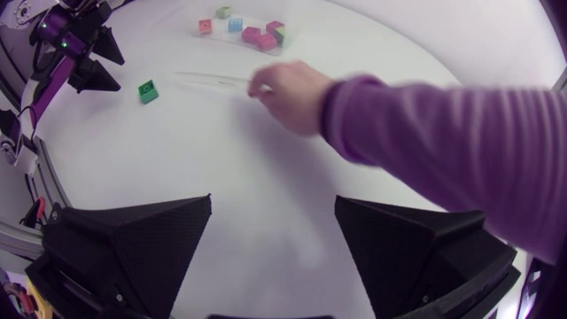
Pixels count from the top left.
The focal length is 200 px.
### Guess how far the green brick @ (149, 90) is from the lens. Roughly is fine.
304 mm.

### Report the depth value at the spot at (189, 230). Roughly is fine.
78 mm.

### At what distance from the camera does the spot at (235, 231) appear? Roughly is fine.
232 mm.

